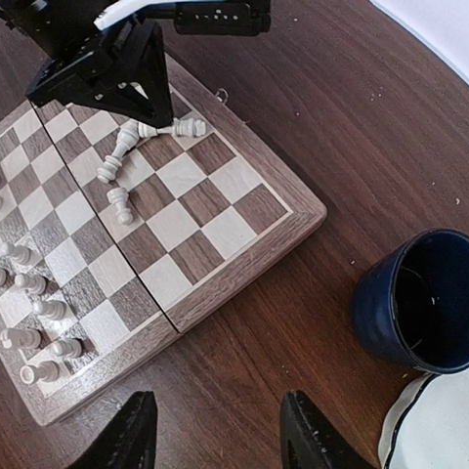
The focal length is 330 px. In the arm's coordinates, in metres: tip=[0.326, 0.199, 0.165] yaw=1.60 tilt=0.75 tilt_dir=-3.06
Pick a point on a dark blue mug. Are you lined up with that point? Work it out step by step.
Dark blue mug: pixel (426, 303)
Where the gripper would land, going straight down: (229, 370)
Gap right in the picture ≈ 0.164 m
Gap up in the picture ≈ 0.038 m
Picture right, in the arm's axes = (cos(yaw), sin(yaw)) = (cos(1.60), sin(1.60)) = (-0.029, 1.000)
Picture up, in the arm's axes = (-sin(yaw), cos(yaw)) = (-1.000, -0.029)
Move = gap right × picture right + gap up × picture up = 0.164 × (-0.029, 1.000) + 0.038 × (-1.000, -0.029) = (-0.043, 0.163) m
Target = tip + move = (0.326, 0.199) + (-0.043, 0.163) = (0.283, 0.362) m
Length of the move = √((-0.043)² + 0.163²) = 0.169 m
Lined up (within 0.02 m)? 0.169 ≥ 0.02, so no
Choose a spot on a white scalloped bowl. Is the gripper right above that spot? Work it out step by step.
White scalloped bowl: pixel (456, 420)
Where the gripper would land, going straight down: (229, 370)
Gap right in the picture ≈ 0.181 m
Gap up in the picture ≈ -0.063 m
Picture right, in the arm's axes = (cos(yaw), sin(yaw)) = (cos(1.60), sin(1.60)) = (-0.029, 1.000)
Picture up, in the arm's axes = (-sin(yaw), cos(yaw)) = (-1.000, -0.029)
Move = gap right × picture right + gap up × picture up = 0.181 × (-0.029, 1.000) + (-0.063) × (-1.000, -0.029) = (0.058, 0.183) m
Target = tip + move = (0.326, 0.199) + (0.058, 0.183) = (0.384, 0.382) m
Length of the move = √(0.058² + 0.183²) = 0.192 m
Lined up (within 0.02 m)? 0.192 ≥ 0.02, so no
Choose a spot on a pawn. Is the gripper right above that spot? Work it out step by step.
Pawn: pixel (33, 283)
Where the gripper would land, going straight down: (229, 370)
Gap right in the picture ≈ -0.148 m
Gap up in the picture ≈ 0.061 m
Picture right, in the arm's axes = (cos(yaw), sin(yaw)) = (cos(1.60), sin(1.60)) = (-0.029, 1.000)
Picture up, in the arm's axes = (-sin(yaw), cos(yaw)) = (-1.000, -0.029)
Move = gap right × picture right + gap up × picture up = -0.148 × (-0.029, 1.000) + 0.061 × (-1.000, -0.029) = (-0.057, -0.150) m
Target = tip + move = (0.326, 0.199) + (-0.057, -0.150) = (0.269, 0.049) m
Length of the move = √((-0.057)² + (-0.150)²) = 0.160 m
Lined up (within 0.02 m)? 0.160 ≥ 0.02, so no
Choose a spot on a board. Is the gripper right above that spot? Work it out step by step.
Board: pixel (220, 207)
Where the gripper would land, going straight down: (229, 370)
Gap right in the picture ≈ -0.003 m
Gap up in the picture ≈ 0.120 m
Picture right, in the arm's axes = (cos(yaw), sin(yaw)) = (cos(1.60), sin(1.60)) = (-0.029, 1.000)
Picture up, in the arm's axes = (-sin(yaw), cos(yaw)) = (-1.000, -0.029)
Move = gap right × picture right + gap up × picture up = -0.003 × (-0.029, 1.000) + 0.120 × (-1.000, -0.029) = (-0.120, -0.006) m
Target = tip + move = (0.326, 0.199) + (-0.120, -0.006) = (0.206, 0.193) m
Length of the move = √((-0.120)² + (-0.006)²) = 0.120 m
Lined up (within 0.02 m)? 0.120 ≥ 0.02, so no
